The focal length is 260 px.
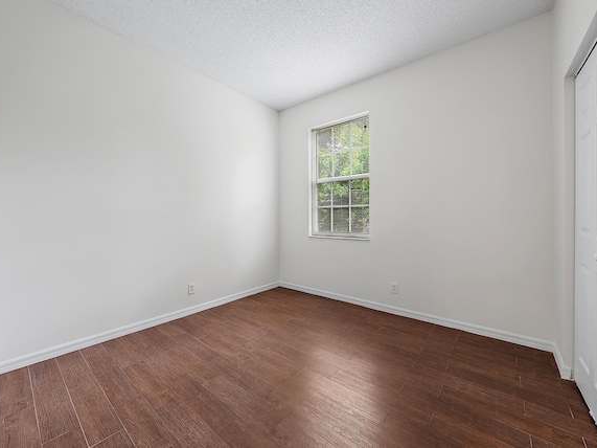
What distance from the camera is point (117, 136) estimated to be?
238 centimetres

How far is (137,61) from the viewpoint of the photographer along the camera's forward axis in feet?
8.24

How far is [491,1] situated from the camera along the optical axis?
2.15 m

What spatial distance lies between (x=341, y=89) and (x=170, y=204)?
2.60 meters

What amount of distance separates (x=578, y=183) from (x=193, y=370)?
9.62 feet

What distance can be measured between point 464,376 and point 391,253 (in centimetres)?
141

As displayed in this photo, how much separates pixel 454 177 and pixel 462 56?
118cm

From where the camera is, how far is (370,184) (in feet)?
10.7

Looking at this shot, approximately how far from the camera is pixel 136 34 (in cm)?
239

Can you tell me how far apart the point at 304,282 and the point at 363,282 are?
94 centimetres

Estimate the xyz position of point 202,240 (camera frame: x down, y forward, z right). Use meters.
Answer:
(0.20, 3.13, -1.18)

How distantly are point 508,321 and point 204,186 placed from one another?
3373 mm

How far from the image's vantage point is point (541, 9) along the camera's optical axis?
2241mm

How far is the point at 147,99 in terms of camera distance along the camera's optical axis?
2586 mm

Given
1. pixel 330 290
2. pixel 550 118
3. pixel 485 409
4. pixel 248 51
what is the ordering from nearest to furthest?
pixel 485 409 → pixel 550 118 → pixel 248 51 → pixel 330 290

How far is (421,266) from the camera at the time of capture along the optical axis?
2.89 m

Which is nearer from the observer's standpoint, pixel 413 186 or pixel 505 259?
pixel 505 259

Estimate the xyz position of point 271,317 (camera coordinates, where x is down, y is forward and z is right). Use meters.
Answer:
(1.05, 2.93, -0.31)

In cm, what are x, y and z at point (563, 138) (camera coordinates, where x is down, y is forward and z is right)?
(-60, 195, 187)

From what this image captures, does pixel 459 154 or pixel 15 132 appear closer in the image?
pixel 15 132

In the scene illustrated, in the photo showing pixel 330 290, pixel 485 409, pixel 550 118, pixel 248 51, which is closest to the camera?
pixel 485 409

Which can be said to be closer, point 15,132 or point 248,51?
point 15,132

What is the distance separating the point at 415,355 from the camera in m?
2.17
